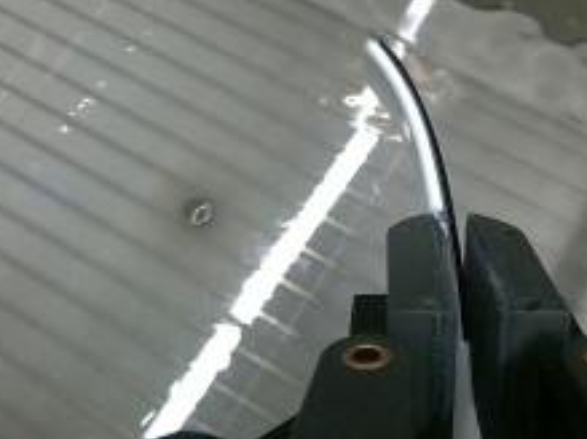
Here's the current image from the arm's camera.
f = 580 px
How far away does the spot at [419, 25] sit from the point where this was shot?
Approx. 17.3 centimeters
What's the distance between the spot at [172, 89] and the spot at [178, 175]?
Approx. 2.8 centimeters
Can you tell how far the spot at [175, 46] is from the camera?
Approx. 18.7 centimeters
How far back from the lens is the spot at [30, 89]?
Approx. 19.0 centimeters
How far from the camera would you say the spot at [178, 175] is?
Approx. 17.3 centimeters
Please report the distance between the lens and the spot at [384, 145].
Approx. 16.6 centimeters
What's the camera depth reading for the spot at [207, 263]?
Approx. 16.4 centimeters
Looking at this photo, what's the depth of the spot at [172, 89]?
Approx. 18.2 centimeters
